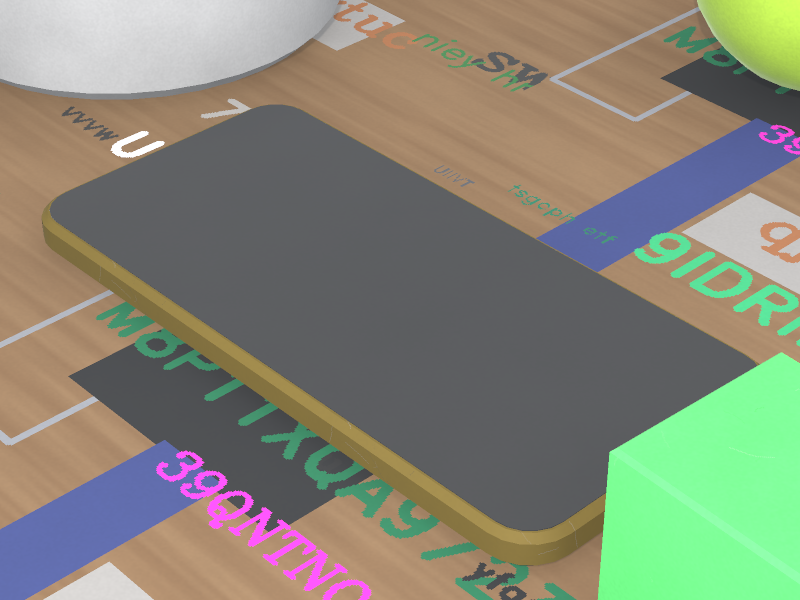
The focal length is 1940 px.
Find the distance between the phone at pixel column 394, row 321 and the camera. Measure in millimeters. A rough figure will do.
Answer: 399 millimetres
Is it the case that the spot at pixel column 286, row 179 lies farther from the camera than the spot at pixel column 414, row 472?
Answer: yes
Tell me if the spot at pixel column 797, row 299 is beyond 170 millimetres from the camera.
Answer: yes
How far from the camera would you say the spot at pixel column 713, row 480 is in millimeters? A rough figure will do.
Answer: 307 millimetres
